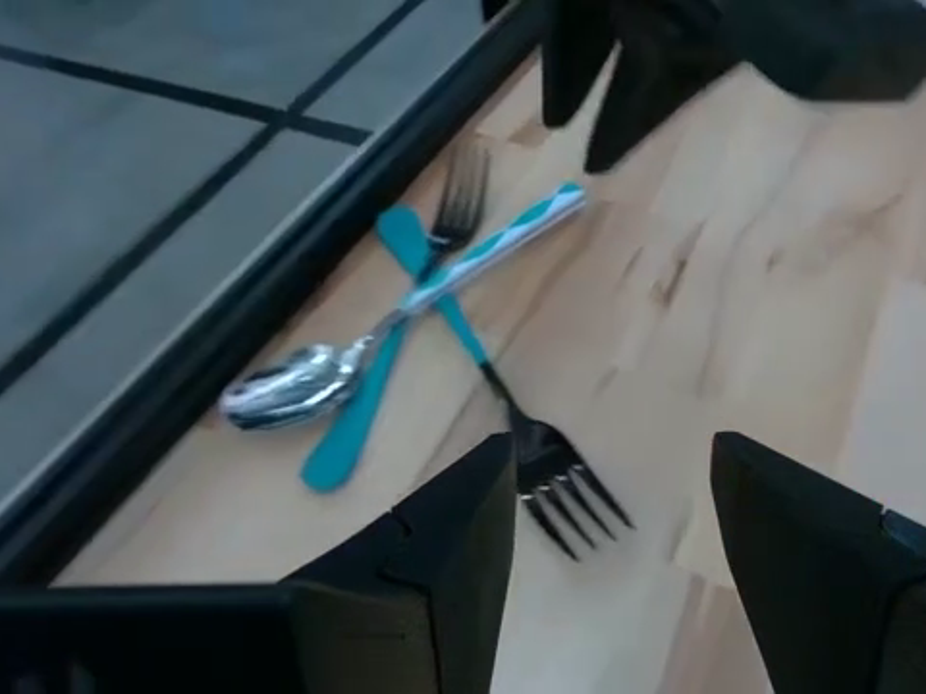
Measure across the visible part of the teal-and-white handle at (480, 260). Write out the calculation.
Physical size ≈ 9.8 cm
Opposite edges: (405, 313), (582, 189)
Apparent size = √((582 - 405)² + (313 - 189)²) = 216 px
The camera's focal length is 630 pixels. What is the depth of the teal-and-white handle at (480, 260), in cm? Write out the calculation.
Distance = focal length · physical size / apparent size = 630 · 9.8 / 216 = 28.6 cm
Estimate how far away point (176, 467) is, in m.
0.238
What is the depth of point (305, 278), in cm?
28.0
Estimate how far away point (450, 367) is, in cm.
25.3
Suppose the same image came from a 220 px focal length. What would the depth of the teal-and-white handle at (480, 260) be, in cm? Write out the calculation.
Distance = focal length · physical size / apparent size = 220 · 9.8 / 216 = 10.0 cm
